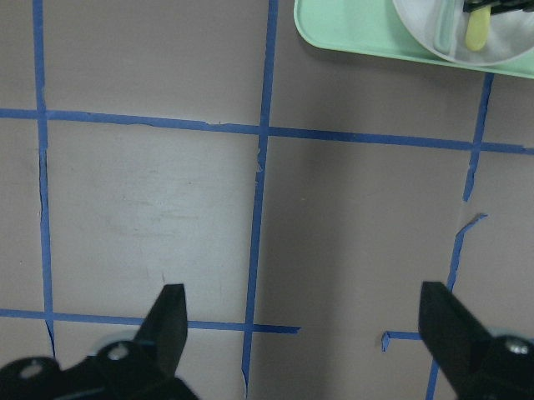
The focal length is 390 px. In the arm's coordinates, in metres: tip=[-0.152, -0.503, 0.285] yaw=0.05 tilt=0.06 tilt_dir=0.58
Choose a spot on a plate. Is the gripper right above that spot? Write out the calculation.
Plate: pixel (511, 37)
Going straight down, the gripper lands at: (277, 188)
Offset right in the picture: about 0.245 m
Offset up in the picture: about 0.156 m
Picture right, in the arm's axes = (cos(yaw), sin(yaw)) = (cos(0.05), sin(0.05)) = (0.999, 0.050)
Picture up, in the arm's axes = (-sin(yaw), cos(yaw)) = (-0.050, 0.999)
Move = offset right * picture right + offset up * picture up = 0.245 * (0.999, 0.050) + 0.156 * (-0.050, 0.999) = (0.237, 0.168) m
Goal = tip + move = (-0.152, -0.503) + (0.237, 0.168) = (0.085, -0.335) m
Distance to move = sqrt(0.237^2 + 0.168^2) = 0.291 m
Lined up (within 0.02 m)? 0.291 >= 0.02, so no
